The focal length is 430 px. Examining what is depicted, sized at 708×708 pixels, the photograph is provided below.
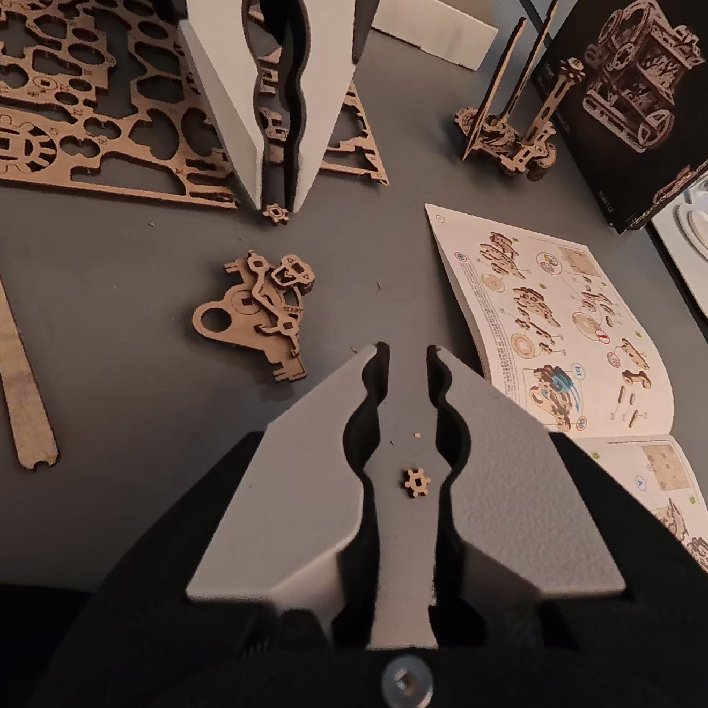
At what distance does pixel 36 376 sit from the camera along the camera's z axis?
0.150 meters

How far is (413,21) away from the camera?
341mm

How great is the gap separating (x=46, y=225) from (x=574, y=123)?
39.4cm

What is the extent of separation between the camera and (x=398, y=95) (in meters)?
0.314

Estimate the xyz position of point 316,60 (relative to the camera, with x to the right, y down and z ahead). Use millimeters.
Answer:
(-11, -115, 185)

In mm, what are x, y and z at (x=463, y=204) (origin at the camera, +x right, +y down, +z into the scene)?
(75, -95, 278)

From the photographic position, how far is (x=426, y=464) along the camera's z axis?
177mm

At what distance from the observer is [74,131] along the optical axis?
198 mm

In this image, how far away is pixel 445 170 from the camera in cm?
28.9

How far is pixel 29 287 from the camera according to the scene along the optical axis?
164mm

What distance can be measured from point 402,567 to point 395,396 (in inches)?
2.76

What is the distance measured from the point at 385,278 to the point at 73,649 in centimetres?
18.7

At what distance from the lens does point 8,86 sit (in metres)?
0.204

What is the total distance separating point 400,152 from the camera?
0.281m

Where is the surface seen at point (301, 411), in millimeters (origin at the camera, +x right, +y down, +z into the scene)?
(-11, 14, 103)
